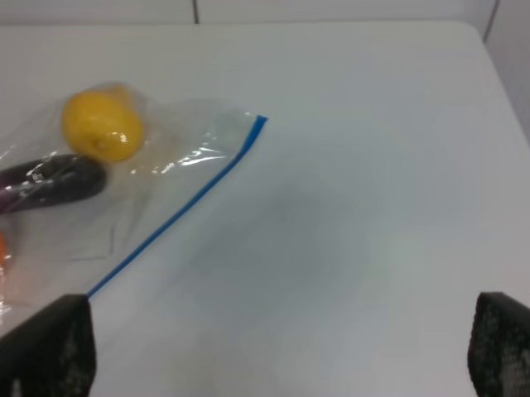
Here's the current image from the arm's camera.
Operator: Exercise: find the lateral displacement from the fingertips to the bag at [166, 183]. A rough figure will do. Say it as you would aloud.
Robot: ten centimetres to the left
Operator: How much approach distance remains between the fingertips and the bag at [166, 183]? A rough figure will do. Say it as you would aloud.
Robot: thirty-eight centimetres
